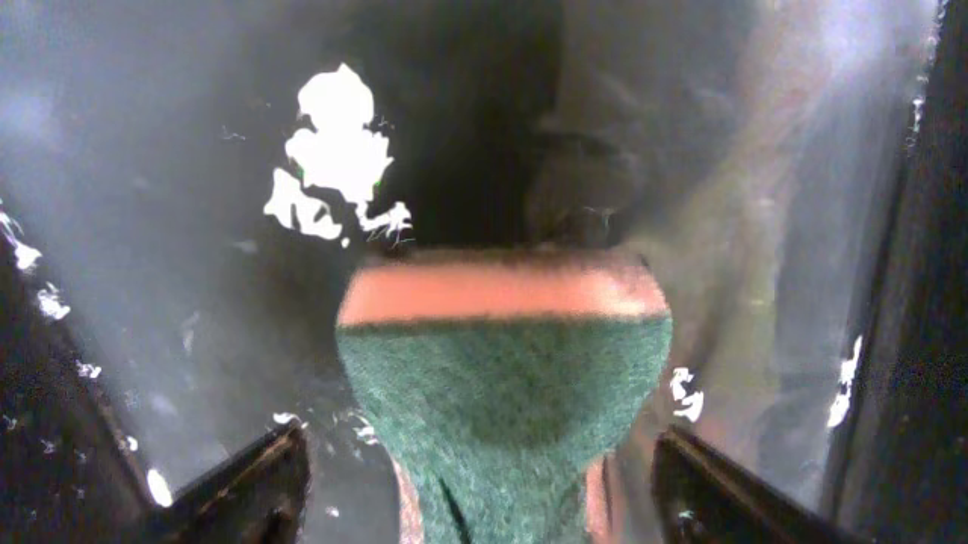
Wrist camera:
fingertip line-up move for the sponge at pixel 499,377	0.1 in to the right, then 0.9 in up
